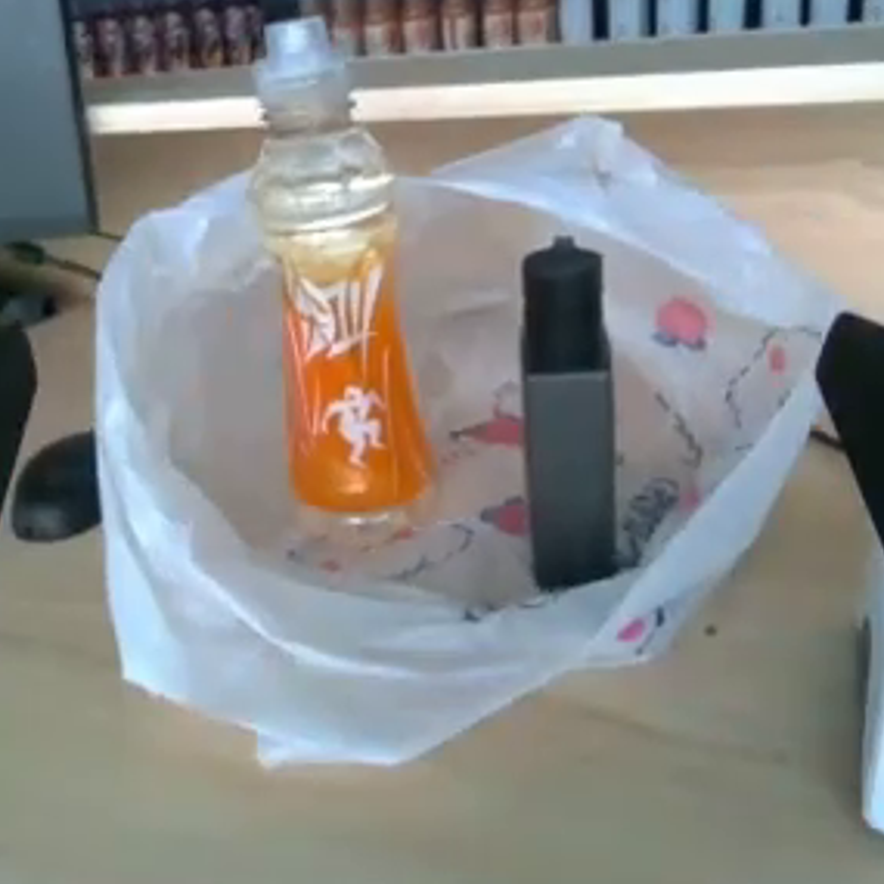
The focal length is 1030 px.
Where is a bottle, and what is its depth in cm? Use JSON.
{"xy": [358, 451], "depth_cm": 48.1}
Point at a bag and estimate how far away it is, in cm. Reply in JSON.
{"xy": [352, 646], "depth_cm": 39.8}
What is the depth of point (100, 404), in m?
0.428
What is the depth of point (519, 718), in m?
0.384
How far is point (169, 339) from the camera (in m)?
0.486
